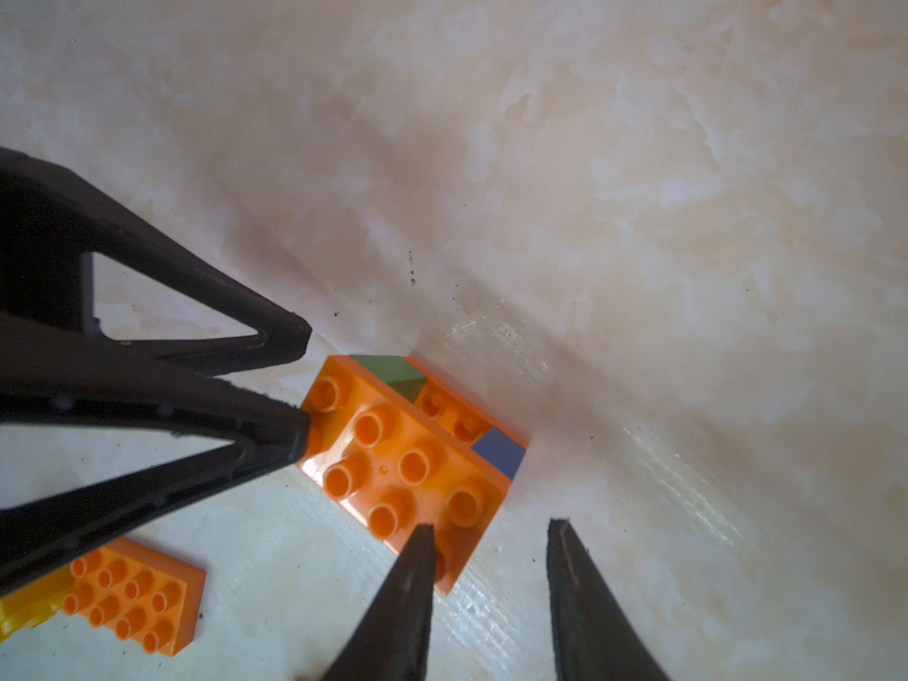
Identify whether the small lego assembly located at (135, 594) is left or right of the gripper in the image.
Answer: Left
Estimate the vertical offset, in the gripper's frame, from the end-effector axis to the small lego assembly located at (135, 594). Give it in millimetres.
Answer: 91 millimeters down
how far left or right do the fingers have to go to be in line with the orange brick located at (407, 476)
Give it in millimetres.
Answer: 22 millimeters left
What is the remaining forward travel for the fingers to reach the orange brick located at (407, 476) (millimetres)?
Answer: 12 millimeters
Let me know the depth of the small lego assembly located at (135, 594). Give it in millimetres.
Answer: 174 millimeters
